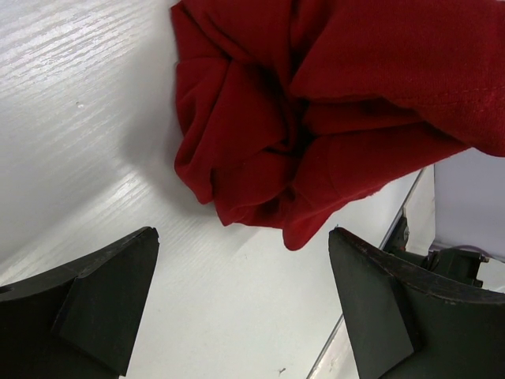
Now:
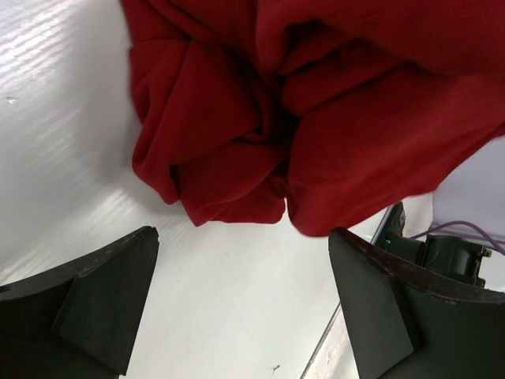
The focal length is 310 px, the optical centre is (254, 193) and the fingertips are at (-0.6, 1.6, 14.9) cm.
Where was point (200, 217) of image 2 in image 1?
[229, 218]
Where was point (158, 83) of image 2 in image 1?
[204, 96]
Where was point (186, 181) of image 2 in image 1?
[222, 184]
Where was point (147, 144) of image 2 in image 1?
[191, 149]
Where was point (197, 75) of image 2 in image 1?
[237, 90]
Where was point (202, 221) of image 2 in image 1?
[230, 222]
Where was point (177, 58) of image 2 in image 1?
[220, 75]
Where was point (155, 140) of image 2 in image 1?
[200, 145]
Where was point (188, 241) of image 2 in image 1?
[213, 240]
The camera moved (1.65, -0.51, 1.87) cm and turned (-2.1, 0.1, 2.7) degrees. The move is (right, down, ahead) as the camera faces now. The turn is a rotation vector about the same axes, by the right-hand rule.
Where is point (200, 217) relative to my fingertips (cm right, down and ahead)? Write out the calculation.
Match in image 1: (229, 218)
Lens distortion: small
Corrected for the turn = (229, 218) rotated by (2.1, -0.1, -2.7) degrees = (229, 208)
Disparity in x = 229 - 200 = 29 px
Pixels from centre = 229 - 254 = -25 px
Depth = (focal length × move right - pixels from centre × move ahead) / disparity = (310 × 1.65 - (-25) × 1.87) / 29 = (511.5 - (-46.75)) / 29 = 558.25 / 29 = 19.2 cm
Right of the camera = (x - centre x) × depth / focal length = (200 - 254) × 19.2 / 310 = -3.3 cm
Down from the camera = (y - centre y) × depth / focal length = (217 - 193) × 19.2 / 310 = 1.5 cm
Offset = (right, down, depth) - fingertips = (-3.3, 1.5, 19.2) - (-0.6, 1.6, 14.9) = (-2.7, -0.1, 4.3) cm
Is that point where the fingertips would close? no
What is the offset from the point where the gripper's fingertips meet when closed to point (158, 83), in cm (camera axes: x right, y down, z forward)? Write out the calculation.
Match in image 1: (204, 96)
Lens distortion: small
Corrected for the turn = (204, 96) rotated by (2.1, -0.1, -2.7) degrees = (198, 86)
Disparity in x = 198 - 158 = 40 px
Pixels from centre = 198 - 254 = -56 px
Depth = (focal length × move right - pixels from centre × move ahead) / disparity = (310 × 1.65 - (-56) × 1.87) / 40 = (511.5 - (-104.72)) / 40 = 616.22 / 40 = 15.4 cm
Right of the camera = (x - centre x) × depth / focal length = (158 - 254) × 15.4 / 310 = -4.8 cm
Down from the camera = (y - centre y) × depth / focal length = (83 - 193) × 15.4 / 310 = -5.5 cm
Offset = (right, down, depth) - fingertips = (-4.8, -5.5, 15.4) - (-0.6, 1.6, 14.9) = (-4.2, -7.1, 0.5) cm
Is that point where the fingertips would close? no
